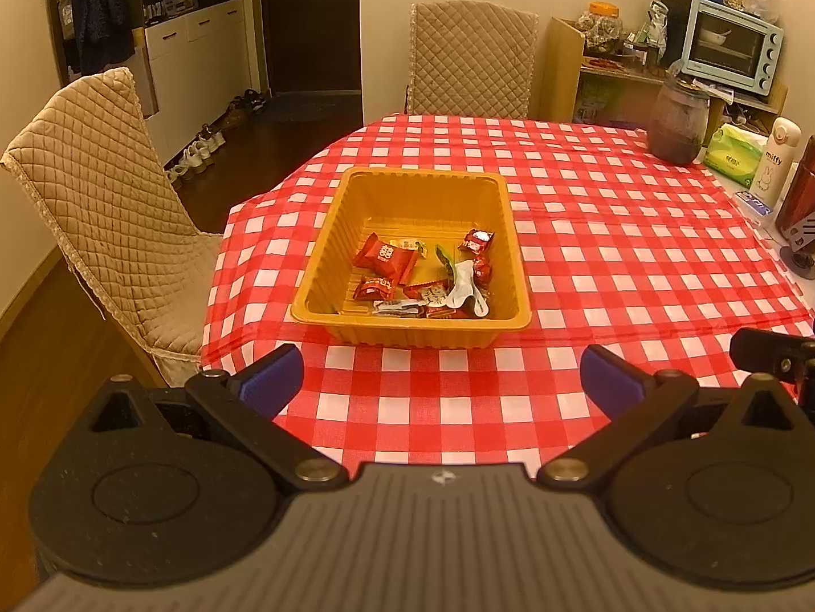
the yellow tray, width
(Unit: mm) about 214 millimetres
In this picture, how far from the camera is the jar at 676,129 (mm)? about 746 millimetres
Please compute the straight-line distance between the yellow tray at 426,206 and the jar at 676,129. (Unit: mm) about 555 millimetres
